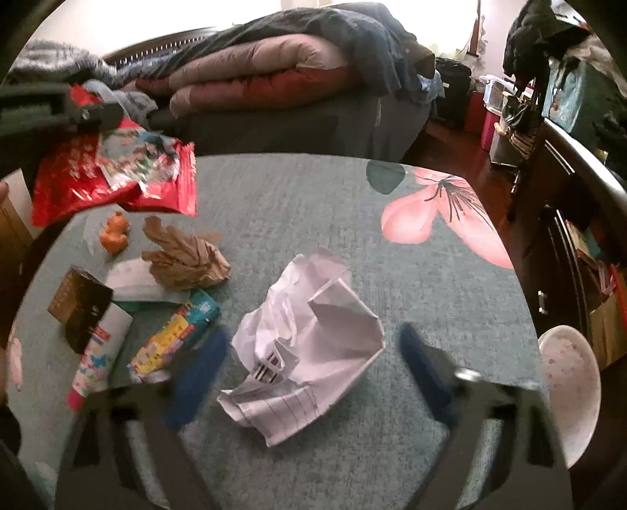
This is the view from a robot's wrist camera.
**Question:** How big is the depth gap between pixel (235, 90) and pixel (247, 155)?
**Answer:** 13.4 cm.

**Question:** How far does the camera sit from pixel (451, 316)?
**Answer:** 14.0 cm.

**Question:** How far from the camera would you say the crumpled white paper at (310, 345) is?
**Answer:** 10.3 cm.

**Question:** How long would a straight line from pixel (326, 441) to the crumpled white paper at (310, 345) be?
**Answer:** 5.4 cm.

